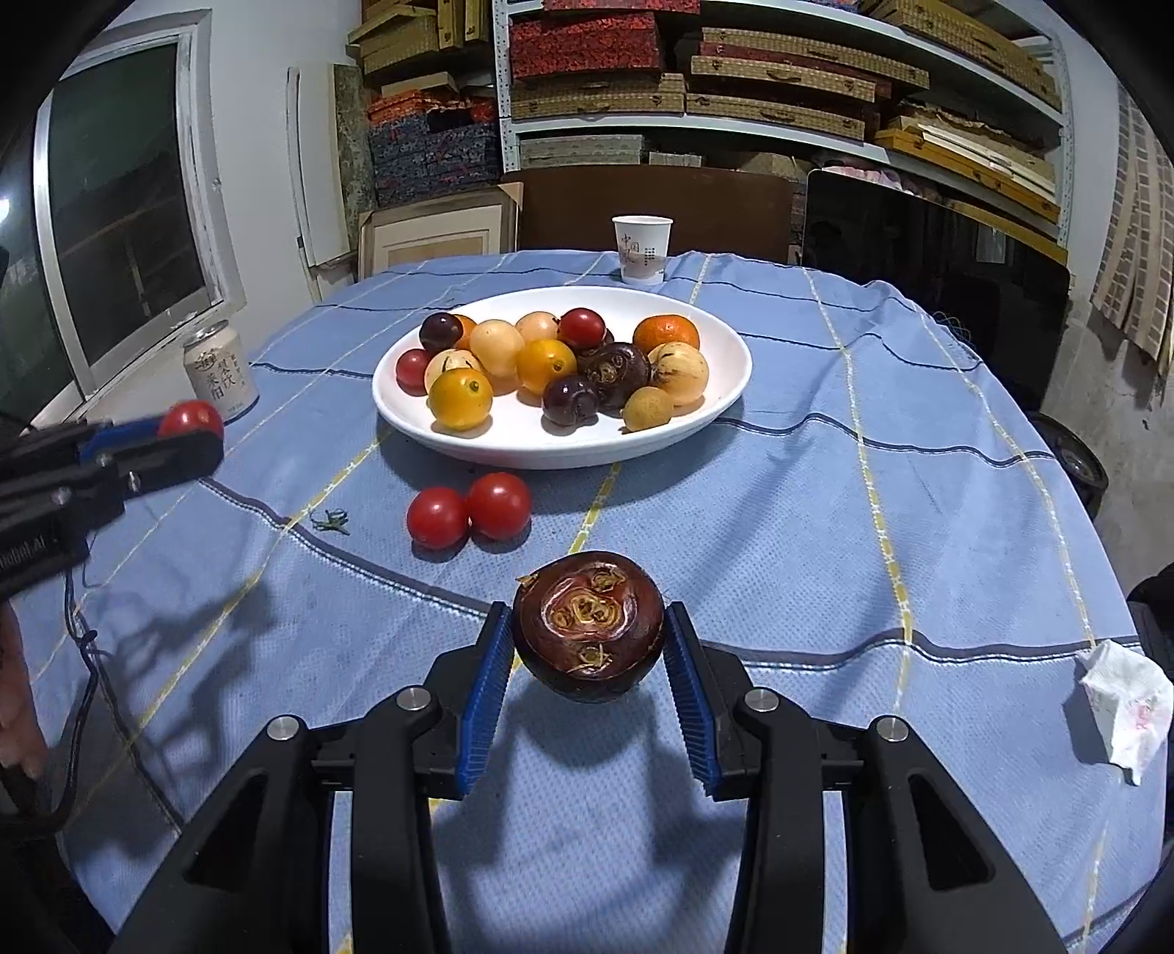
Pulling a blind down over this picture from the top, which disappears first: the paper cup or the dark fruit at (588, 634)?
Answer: the paper cup
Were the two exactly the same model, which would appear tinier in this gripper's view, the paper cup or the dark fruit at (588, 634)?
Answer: the paper cup
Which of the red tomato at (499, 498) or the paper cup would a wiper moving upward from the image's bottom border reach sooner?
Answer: the red tomato
